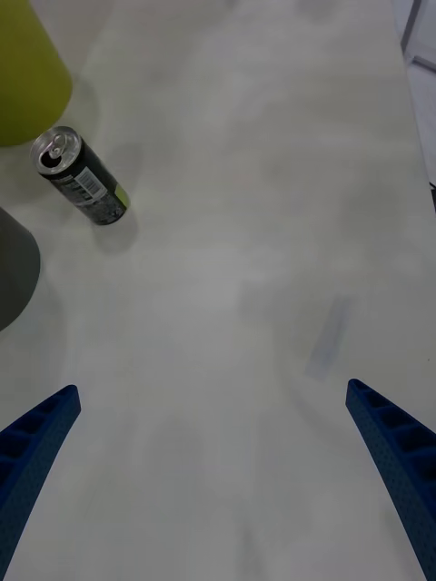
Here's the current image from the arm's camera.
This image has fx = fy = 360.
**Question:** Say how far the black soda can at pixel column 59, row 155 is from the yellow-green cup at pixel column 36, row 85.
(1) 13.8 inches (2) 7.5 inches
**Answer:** 2

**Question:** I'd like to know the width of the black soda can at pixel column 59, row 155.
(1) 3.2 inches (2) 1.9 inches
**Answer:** 2

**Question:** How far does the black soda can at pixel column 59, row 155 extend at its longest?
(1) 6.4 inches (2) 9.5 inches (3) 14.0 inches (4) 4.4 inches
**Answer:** 4

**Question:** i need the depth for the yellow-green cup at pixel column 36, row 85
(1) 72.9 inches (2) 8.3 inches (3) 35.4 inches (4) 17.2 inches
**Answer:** 4

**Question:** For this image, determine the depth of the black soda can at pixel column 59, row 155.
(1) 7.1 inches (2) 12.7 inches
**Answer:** 2

